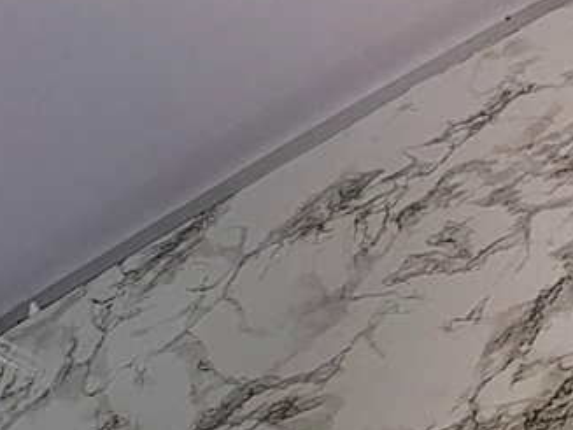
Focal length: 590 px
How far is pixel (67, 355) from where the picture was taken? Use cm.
50.5 cm
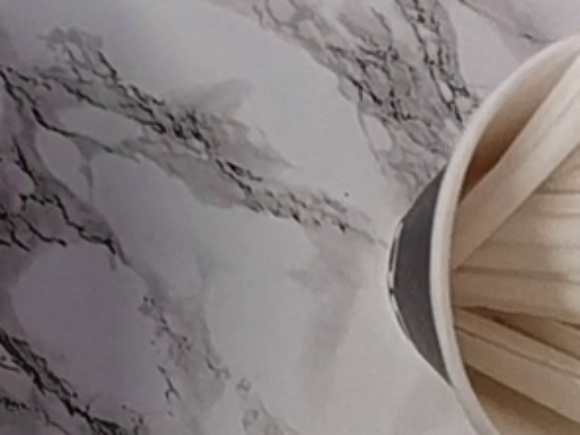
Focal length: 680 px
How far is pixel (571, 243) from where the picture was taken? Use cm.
13.9 cm
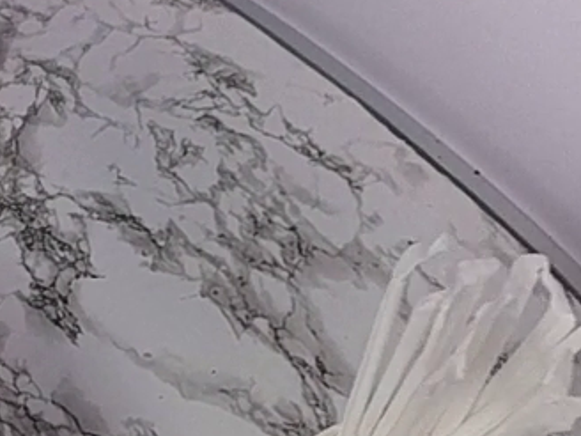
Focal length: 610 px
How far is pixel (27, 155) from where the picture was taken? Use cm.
53.0 cm
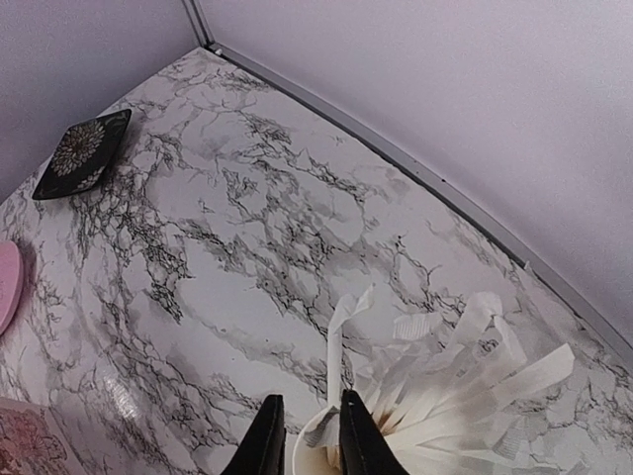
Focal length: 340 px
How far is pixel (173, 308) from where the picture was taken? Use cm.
36.9 cm
